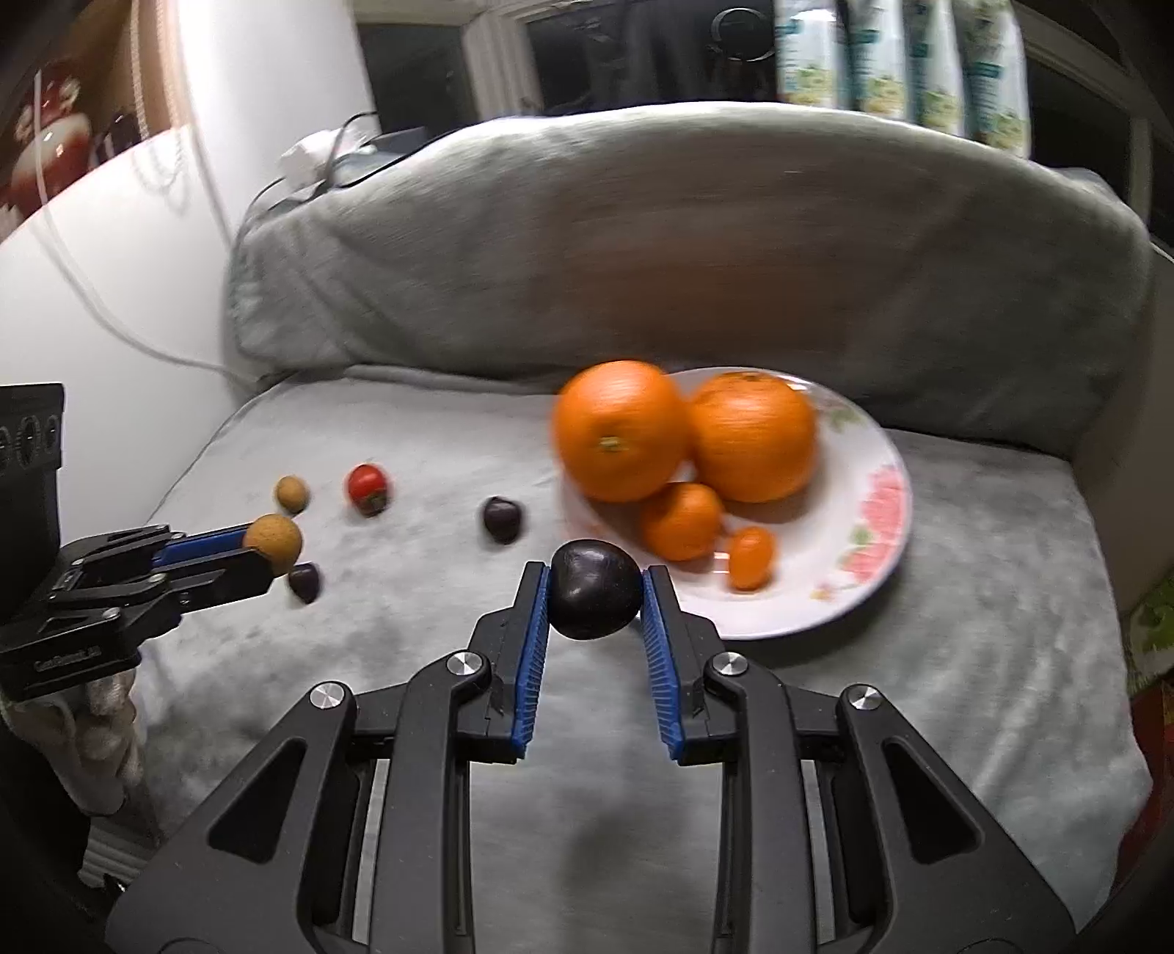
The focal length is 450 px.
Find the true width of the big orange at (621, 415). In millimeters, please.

58

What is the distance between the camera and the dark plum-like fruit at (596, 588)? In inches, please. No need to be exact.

4

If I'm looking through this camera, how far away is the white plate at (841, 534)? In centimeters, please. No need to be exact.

19

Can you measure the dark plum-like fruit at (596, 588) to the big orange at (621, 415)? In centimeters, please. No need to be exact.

8

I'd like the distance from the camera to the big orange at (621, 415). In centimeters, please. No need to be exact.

18

